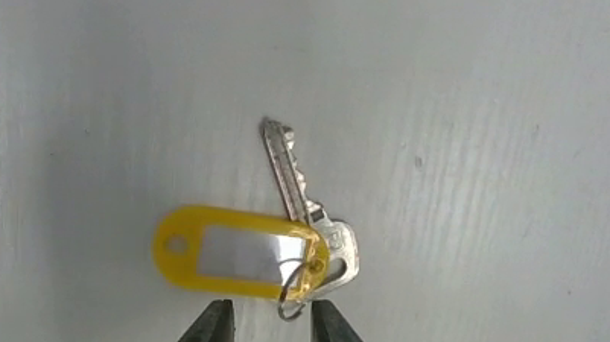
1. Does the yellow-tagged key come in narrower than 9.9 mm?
no
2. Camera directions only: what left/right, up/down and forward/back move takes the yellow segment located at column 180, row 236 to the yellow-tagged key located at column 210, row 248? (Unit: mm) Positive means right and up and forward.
(7, -3, 4)
